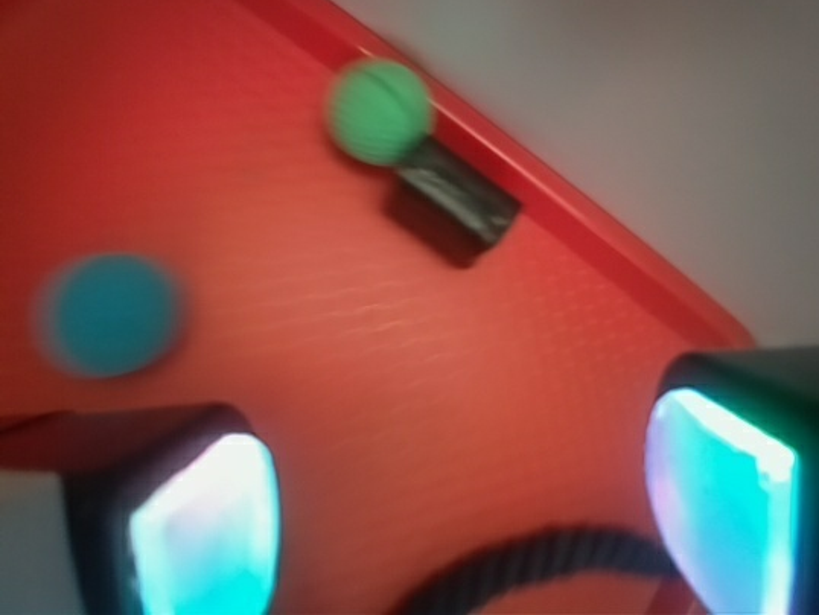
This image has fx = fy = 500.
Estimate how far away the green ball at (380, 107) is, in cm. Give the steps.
Physical size ≈ 4.1 cm
Edge pixels: (340, 147), (415, 73)
Apparent size = √((415 - 340)² + (147 - 73)²) = 105 px
Depth = focal length × physical size / apparent size = 500 × 4.1 / 105 = 19.5 cm
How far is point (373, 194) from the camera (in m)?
0.20
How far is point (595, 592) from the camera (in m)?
0.20
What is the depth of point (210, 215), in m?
0.19
